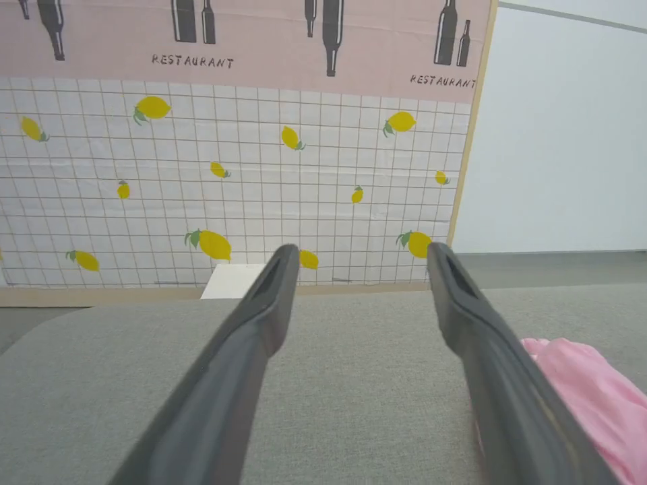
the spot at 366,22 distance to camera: 67.9 cm
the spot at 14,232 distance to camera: 82.6 cm
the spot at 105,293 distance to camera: 91.5 cm
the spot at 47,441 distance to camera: 26.4 cm
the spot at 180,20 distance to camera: 65.8 cm
